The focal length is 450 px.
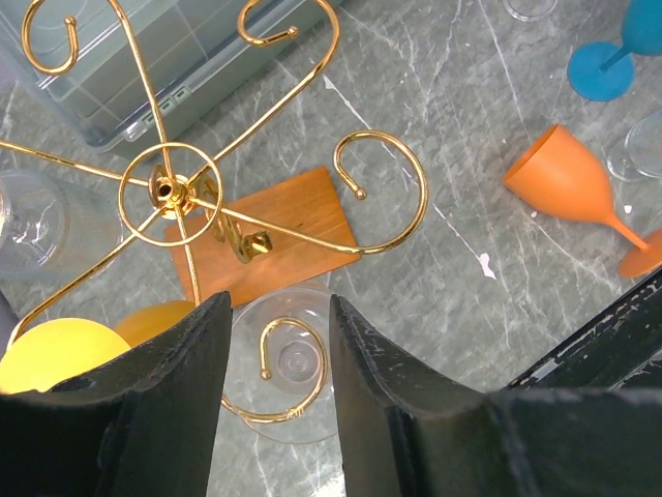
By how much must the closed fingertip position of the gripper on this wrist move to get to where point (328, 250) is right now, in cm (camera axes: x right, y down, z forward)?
(1.4, -1.7, 38.0)

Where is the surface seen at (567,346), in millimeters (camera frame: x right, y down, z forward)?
(272, 113, 534)

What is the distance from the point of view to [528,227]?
54.7 centimetres

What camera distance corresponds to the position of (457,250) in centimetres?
54.6

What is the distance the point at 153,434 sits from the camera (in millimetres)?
71

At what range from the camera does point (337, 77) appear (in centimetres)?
57.0

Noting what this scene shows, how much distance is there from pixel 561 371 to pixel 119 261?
54.9cm

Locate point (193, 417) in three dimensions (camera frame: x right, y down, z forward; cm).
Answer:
(-3.1, 3.8, 9.9)

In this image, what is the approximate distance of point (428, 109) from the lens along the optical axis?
0.563 meters

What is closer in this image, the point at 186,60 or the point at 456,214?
the point at 186,60

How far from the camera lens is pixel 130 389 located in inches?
2.69

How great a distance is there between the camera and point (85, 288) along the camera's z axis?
0.548 m

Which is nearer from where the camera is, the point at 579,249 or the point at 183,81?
the point at 183,81

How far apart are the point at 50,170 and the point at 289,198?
329 millimetres

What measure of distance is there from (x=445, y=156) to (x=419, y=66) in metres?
0.120

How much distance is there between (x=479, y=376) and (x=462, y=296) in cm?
9.4

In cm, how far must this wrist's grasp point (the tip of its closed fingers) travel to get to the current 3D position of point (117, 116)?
38.1

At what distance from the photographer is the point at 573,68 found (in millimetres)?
563

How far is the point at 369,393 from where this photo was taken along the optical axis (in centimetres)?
7.2

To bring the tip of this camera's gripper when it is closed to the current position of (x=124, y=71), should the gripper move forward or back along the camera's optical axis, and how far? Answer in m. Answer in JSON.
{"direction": "forward", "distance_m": 0.254}

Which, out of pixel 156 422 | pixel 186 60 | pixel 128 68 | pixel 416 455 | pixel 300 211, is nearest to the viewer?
pixel 416 455

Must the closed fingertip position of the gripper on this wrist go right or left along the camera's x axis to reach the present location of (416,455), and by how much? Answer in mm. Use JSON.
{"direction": "right", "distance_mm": 28}

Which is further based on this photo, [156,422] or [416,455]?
[156,422]

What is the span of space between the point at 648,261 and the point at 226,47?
49.4cm

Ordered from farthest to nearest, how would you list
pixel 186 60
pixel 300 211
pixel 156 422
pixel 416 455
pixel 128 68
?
1. pixel 300 211
2. pixel 186 60
3. pixel 128 68
4. pixel 156 422
5. pixel 416 455

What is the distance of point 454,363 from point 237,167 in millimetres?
356

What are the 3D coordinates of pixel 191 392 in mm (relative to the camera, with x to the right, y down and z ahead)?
(-31, 32, 95)
